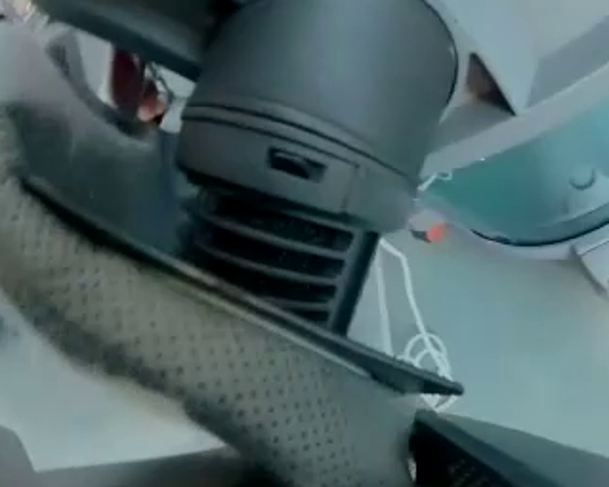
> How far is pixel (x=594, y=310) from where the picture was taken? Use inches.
7.3
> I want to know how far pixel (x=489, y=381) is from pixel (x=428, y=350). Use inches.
3.9
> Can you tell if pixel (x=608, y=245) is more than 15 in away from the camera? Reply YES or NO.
NO
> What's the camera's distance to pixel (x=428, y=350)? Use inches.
14.5
